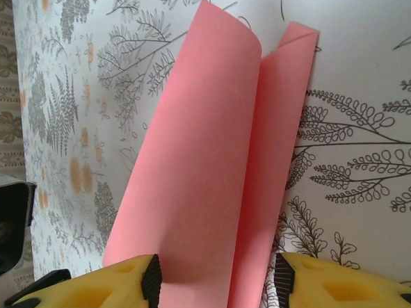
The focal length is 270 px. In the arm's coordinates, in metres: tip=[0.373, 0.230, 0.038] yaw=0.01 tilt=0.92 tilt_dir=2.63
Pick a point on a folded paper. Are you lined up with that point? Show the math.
Folded paper: pixel (199, 170)
Going straight down, the gripper lands at: (222, 264)
Offset right in the image ≈ -0.003 m
Offset up in the image ≈ 0.033 m
Image right, in the arm's axes = (cos(yaw), sin(yaw)) = (cos(0.01), sin(0.01)) = (1.000, 0.010)
Image up, in the arm's axes = (-sin(yaw), cos(yaw)) = (-0.010, 1.000)
Move = offset right · image right + offset up · image up = -0.003 · (1.000, 0.010) + 0.033 · (-0.010, 1.000) = (-0.003, 0.033) m
Target = tip + move = (0.373, 0.230) + (-0.003, 0.033) = (0.370, 0.263) m
Distance to move = √((-0.003)² + 0.033²) = 0.033 m
Lined up (within 0.02 m)? 0.033 ≥ 0.02, so no
